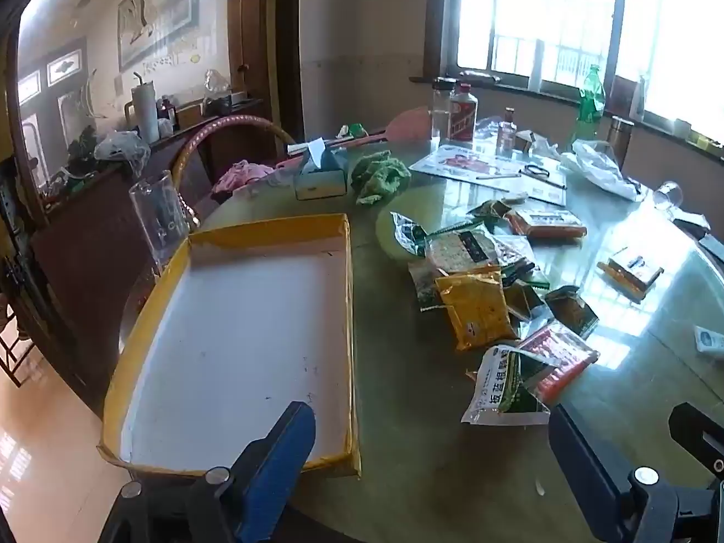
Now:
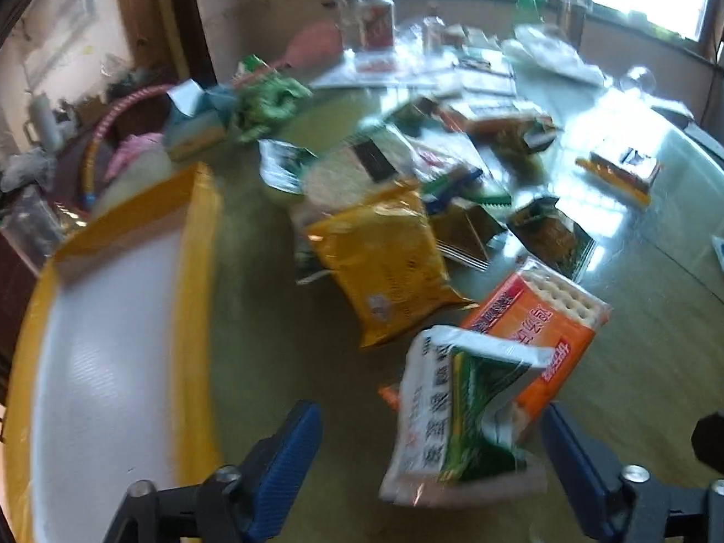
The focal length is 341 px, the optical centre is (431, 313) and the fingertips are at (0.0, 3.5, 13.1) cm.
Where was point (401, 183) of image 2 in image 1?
[490, 265]
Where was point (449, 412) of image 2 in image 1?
[505, 379]
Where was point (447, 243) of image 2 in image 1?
[510, 304]
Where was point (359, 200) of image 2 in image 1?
[466, 270]
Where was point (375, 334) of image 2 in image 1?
[465, 344]
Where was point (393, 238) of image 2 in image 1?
[484, 294]
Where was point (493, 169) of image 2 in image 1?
[540, 264]
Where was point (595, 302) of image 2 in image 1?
[589, 349]
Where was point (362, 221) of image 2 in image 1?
[468, 282]
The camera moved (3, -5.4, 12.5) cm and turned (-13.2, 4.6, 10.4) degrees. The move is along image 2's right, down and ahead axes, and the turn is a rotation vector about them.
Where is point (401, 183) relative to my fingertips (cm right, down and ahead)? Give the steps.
Match in image 1: (490, 265)
Lens distortion: small
With the camera's turn undone = (490, 265) rotated by (13.2, -4.6, -10.4) degrees = (448, 174)
Parallax in x = 448 - 401 = 47 px
Pixels from centre = 448 - 431 = 17 px
Depth = (focal length · move right - pixels from centre · move ahead) / parallax = (341 · 3 - 17 · 12.5) / 47 = (1023 - 212.5) / 47 = 810.5 / 47 = 17.2 cm
Right of the camera ≈ -1.6 cm
Down from the camera ≈ -6.9 cm
Offset = (right, down, depth) - fingertips = (-1.6, -6.9, 17.2) - (0.0, 3.5, 13.1) = (-1.6, -10.4, 4.1) cm
Between the fingers? no
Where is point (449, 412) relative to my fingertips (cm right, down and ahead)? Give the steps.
Match in image 1: (505, 379)
Lens distortion: small
With the camera's turn undone = (505, 379) rotated by (13.2, -4.6, -10.4) degrees = (479, 288)
Parallax in y = 288 - 412 = -124 px
Pixels from centre = 288 - 313 = -25 px
Depth = (focal length · move down - pixels from centre · move ahead) / parallax = (341 · (-5.4) - (-25) · 12.5) / (-124) = (-1841.4 - (-312.5)) / (-124) = -1528.9 / (-124) = 12.3 cm
Right of the camera = (x - centre x) · depth / focal length = (449 - 431) · 12.3 / 341 = 0.6 cm
Down from the camera = (y - centre y) · depth / focal length = (412 - 313) · 12.3 / 341 = 3.6 cm
Offset = (right, down, depth) - fingertips = (0.6, 3.6, 12.3) - (0.0, 3.5, 13.1) = (0.6, 0.1, -0.8) cm
Between the fingers? yes
